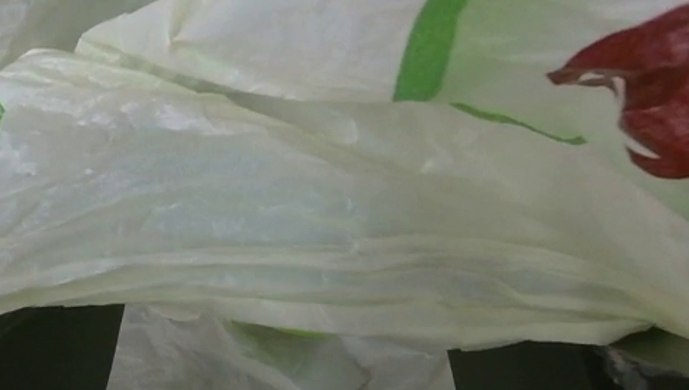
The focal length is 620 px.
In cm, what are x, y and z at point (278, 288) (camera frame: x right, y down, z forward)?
(-0.9, 1.2, 8.2)

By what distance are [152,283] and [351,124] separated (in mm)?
34

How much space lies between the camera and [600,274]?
8.8 centimetres

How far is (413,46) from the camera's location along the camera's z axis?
3.22 inches

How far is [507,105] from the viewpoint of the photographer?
88mm

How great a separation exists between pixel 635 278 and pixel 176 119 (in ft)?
0.216

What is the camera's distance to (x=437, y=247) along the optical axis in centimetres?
8.5

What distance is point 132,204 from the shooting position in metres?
0.079

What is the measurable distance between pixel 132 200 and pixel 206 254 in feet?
0.039

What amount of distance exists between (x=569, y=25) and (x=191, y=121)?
0.168ft

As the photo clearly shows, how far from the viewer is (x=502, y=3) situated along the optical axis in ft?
0.265

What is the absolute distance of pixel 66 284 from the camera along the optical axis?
0.078m

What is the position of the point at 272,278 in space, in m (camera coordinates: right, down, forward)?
(-0.010, 0.011, 0.082)

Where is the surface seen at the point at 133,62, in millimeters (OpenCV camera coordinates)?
(-31, -19, 86)

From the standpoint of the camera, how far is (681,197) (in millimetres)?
93

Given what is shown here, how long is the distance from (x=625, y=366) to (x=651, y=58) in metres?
0.041

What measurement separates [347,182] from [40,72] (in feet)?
0.146

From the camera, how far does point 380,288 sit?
0.276 feet
